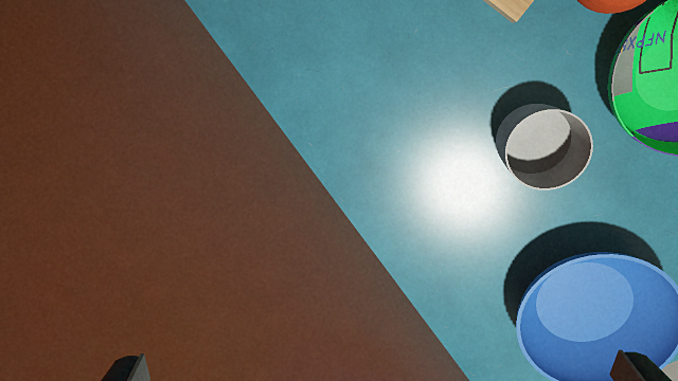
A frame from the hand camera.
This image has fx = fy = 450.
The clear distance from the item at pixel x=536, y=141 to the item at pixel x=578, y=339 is 6.9 cm.
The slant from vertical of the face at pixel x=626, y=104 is 58 degrees.
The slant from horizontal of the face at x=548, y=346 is 51 degrees.
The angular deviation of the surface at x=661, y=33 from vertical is 66 degrees.
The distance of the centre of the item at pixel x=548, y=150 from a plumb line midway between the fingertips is 11.9 cm.
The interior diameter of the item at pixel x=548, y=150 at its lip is 6.4 cm.
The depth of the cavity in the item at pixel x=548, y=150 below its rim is 4.4 cm.
